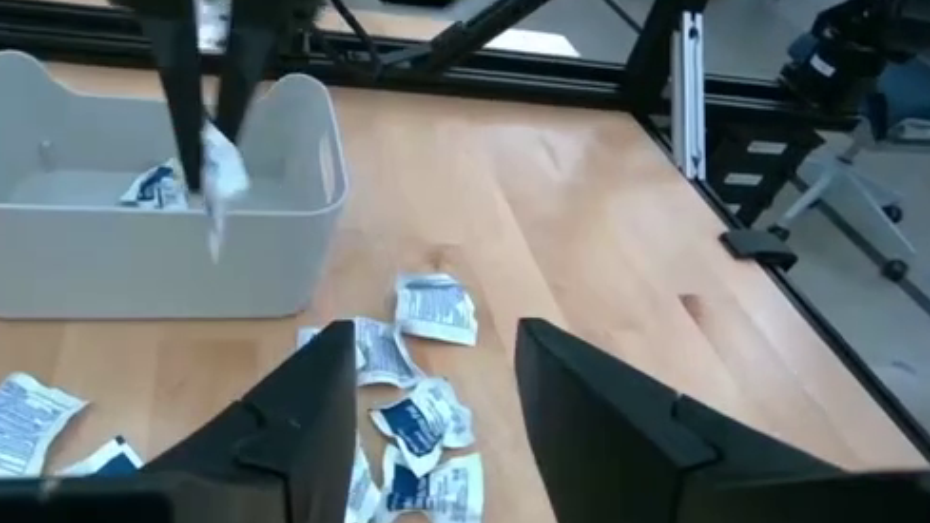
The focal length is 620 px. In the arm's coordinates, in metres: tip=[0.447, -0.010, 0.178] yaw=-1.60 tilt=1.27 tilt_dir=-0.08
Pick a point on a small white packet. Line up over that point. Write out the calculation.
Small white packet: at (219, 172)
Where the gripper would land: below the image
Offset right in the image ≈ -0.057 m
Offset up in the image ≈ 0.094 m
Image right, in the arm's axes = (cos(yaw), sin(yaw)) = (cos(-1.60), sin(-1.60)) = (-0.029, -1.000)
Image up, in the arm's axes = (-sin(yaw), cos(yaw)) = (1.000, -0.029)
Move = offset right * image right + offset up * image up = -0.057 * (-0.029, -1.000) + 0.094 * (1.000, -0.029) = (0.096, 0.054) m
Target = tip + move = (0.447, -0.010) + (0.096, 0.054) = (0.543, 0.044) m
Length of the move = sqrt(0.096^2 + 0.054^2) = 0.110 m
Lined up before moving (within 0.02 m)? 0.110 >= 0.02, so no
